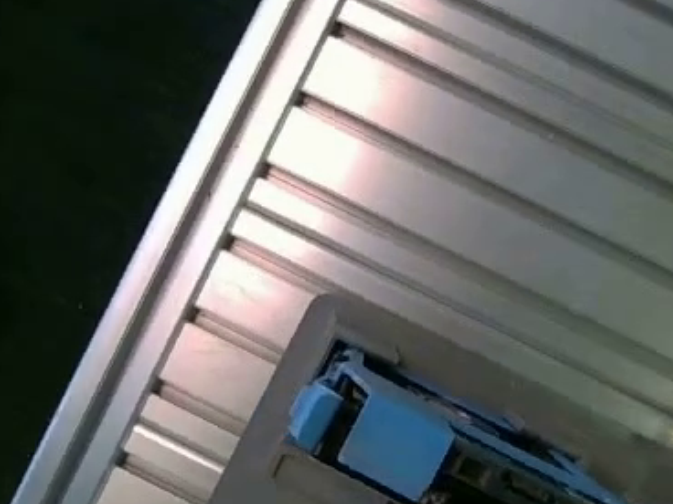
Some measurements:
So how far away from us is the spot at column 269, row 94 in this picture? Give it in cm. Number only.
36.4

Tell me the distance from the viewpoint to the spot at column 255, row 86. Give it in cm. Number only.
36.5

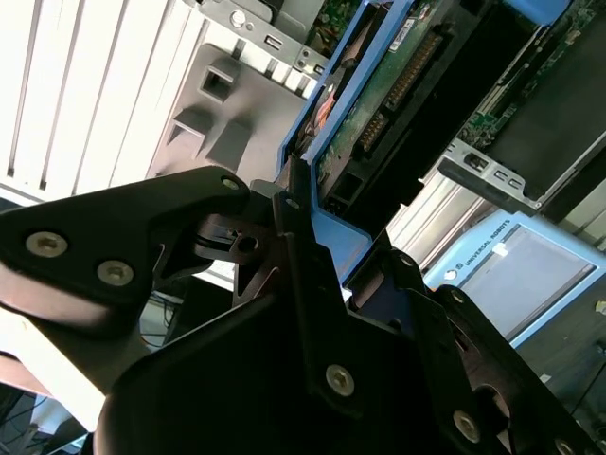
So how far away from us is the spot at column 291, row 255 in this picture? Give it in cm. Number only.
9.3

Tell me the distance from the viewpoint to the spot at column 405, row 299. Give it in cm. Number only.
10.6

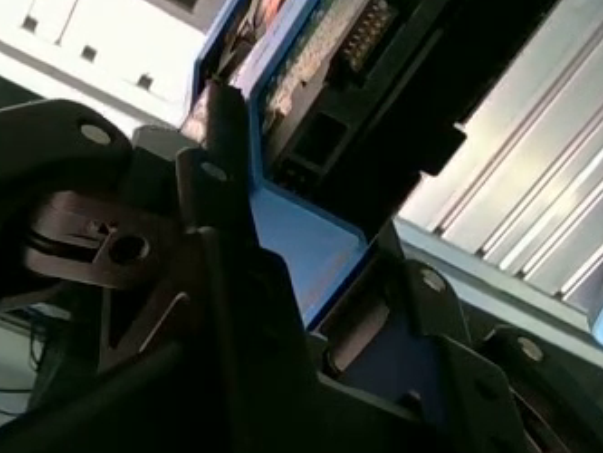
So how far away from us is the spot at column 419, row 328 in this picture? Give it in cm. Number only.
11.9

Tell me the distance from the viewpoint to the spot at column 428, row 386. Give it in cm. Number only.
10.5

